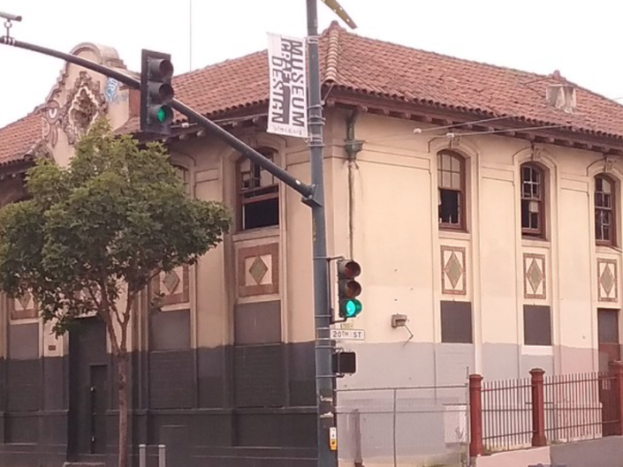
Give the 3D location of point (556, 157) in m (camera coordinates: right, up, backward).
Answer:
(5.10, 1.59, -28.79)

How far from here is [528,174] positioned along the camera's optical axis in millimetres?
28635

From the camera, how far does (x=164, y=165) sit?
2474 cm

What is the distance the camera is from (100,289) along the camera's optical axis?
2497cm

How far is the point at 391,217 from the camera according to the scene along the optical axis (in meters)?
25.6

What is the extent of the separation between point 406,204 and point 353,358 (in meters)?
6.39

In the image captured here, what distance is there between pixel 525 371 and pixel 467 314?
6.80ft

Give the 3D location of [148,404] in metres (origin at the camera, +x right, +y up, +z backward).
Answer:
(-3.35, -3.52, -28.05)

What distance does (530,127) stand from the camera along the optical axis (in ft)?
90.0

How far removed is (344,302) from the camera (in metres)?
20.0

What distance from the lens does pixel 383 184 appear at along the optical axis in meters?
25.5

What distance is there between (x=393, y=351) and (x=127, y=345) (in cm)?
631

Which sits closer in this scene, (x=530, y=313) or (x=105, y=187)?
(x=105, y=187)

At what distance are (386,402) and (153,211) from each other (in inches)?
215

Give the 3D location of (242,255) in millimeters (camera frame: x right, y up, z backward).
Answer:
(-1327, -425, -26394)

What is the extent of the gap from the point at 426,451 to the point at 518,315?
4442mm

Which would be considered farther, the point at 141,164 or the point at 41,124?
the point at 41,124

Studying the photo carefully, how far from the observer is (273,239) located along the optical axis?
2571 centimetres

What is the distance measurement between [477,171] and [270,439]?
6675 millimetres

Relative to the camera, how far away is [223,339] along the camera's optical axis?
86.9ft
